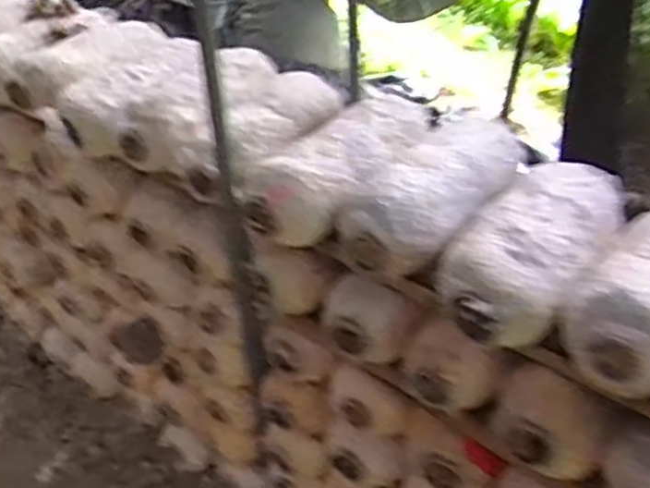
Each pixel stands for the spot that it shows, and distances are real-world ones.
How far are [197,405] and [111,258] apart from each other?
13.71 inches

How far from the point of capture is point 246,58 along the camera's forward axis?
1.24m

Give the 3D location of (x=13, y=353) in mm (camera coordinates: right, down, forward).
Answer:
(-842, 296, 1930)

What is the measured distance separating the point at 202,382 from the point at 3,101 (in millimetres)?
680

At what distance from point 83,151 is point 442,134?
63.5 centimetres

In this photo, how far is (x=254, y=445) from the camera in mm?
1372

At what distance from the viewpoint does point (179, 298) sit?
127.8 centimetres

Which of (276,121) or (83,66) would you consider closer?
(276,121)

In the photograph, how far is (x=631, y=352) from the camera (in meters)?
0.74

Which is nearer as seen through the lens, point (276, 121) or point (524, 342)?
point (524, 342)

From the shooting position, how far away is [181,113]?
1149 mm

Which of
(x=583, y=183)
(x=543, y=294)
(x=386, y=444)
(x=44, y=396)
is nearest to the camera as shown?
(x=543, y=294)

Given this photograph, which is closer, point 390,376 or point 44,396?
point 390,376

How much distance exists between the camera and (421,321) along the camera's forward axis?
997 millimetres

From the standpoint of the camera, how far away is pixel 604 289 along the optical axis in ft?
2.49

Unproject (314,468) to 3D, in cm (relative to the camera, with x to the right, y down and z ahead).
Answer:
(-1.9, 41.3, 129.5)

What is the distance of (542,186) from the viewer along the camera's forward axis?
94.6 centimetres

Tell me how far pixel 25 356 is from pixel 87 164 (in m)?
0.88

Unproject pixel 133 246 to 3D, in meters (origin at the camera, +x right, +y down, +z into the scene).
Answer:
(-0.351, 0.004, 1.300)

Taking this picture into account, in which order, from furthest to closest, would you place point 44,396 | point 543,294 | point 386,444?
point 44,396 → point 386,444 → point 543,294

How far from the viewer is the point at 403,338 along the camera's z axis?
1.01 m

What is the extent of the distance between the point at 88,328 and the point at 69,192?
415mm

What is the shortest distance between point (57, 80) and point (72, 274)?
442 mm
